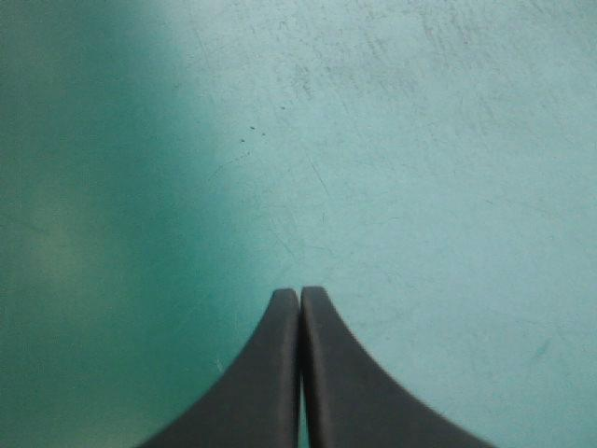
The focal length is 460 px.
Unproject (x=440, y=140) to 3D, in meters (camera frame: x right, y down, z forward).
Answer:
(0.109, -0.045, 0.346)

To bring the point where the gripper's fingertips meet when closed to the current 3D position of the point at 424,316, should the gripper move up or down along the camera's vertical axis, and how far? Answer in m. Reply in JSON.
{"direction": "down", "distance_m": 0.040}

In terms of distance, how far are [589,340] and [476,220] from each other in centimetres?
9.4

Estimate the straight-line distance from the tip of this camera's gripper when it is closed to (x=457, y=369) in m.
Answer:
0.19

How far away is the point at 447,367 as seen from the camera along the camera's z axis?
273 mm

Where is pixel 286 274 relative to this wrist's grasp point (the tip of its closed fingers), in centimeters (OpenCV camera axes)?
(-0.7, 1.7, 18.3)

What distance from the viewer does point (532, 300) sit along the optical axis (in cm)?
28.9

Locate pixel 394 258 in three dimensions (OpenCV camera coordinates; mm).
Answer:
(66, 38, 305)

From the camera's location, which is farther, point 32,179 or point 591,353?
point 32,179

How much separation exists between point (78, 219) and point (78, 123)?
0.09 m

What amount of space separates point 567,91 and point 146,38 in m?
0.35

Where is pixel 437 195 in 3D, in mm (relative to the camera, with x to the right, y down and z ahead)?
(100, -4, 325)

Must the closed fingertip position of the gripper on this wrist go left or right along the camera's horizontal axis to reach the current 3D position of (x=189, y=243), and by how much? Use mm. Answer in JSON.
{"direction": "left", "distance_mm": 74}

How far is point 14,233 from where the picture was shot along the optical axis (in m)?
0.33

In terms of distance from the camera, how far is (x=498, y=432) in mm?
256

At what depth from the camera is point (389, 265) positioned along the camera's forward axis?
0.994 feet

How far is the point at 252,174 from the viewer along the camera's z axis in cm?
34.1

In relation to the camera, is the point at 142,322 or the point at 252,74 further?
the point at 252,74

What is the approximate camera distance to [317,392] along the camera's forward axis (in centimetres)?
7.3

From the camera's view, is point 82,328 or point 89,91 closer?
point 82,328

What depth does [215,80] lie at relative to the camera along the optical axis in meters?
0.38

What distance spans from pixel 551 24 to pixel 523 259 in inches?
8.70

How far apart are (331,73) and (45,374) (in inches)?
11.64

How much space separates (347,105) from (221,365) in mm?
214

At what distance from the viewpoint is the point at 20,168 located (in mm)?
353
